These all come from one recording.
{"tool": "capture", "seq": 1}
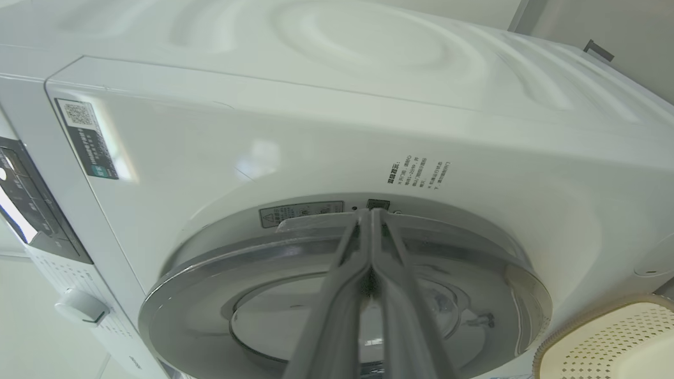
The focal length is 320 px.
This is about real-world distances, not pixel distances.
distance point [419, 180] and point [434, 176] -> ~0.4 in.
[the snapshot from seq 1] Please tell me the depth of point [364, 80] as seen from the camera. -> ~8.7 in.
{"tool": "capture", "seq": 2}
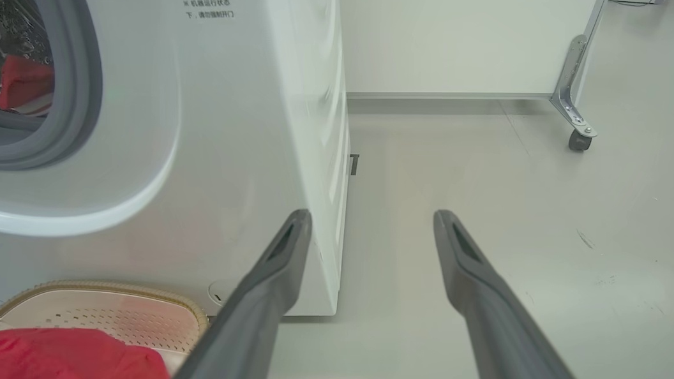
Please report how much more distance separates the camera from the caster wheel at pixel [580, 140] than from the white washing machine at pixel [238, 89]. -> ~18.6 in.
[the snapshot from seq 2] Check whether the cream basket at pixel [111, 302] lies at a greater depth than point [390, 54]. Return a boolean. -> False
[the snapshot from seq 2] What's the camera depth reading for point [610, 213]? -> ~21.9 in.
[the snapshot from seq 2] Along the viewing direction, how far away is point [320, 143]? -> ~12.7 in.
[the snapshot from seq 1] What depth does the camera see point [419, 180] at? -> ~8.4 in.
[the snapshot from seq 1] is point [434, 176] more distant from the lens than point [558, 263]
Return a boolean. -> False
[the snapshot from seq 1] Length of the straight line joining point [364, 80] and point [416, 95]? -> ~1.5 in.
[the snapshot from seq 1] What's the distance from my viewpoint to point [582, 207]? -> ~9.0 in.
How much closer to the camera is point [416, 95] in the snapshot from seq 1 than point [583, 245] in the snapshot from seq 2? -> 11.5 in.
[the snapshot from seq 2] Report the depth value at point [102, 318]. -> ~15.9 in.
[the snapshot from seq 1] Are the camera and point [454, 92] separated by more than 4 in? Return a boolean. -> True
